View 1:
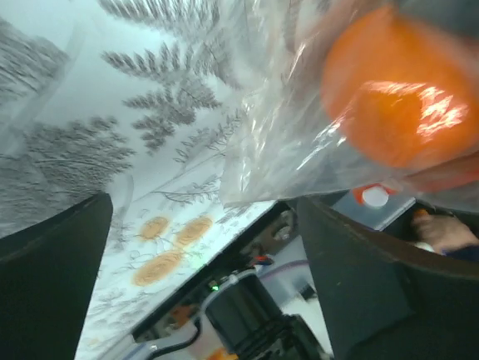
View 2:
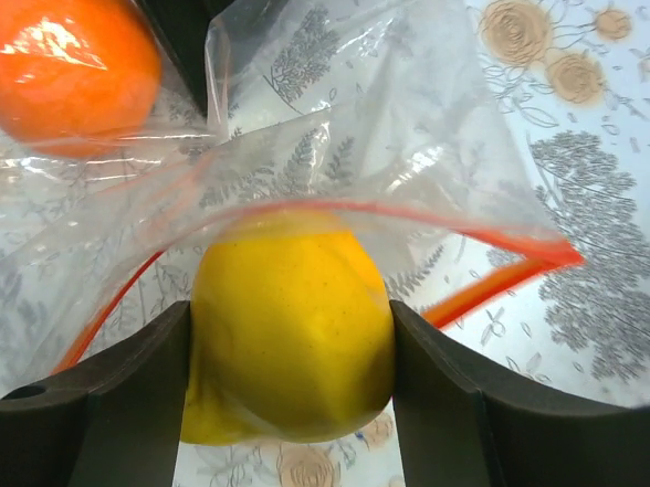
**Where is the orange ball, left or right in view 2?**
left

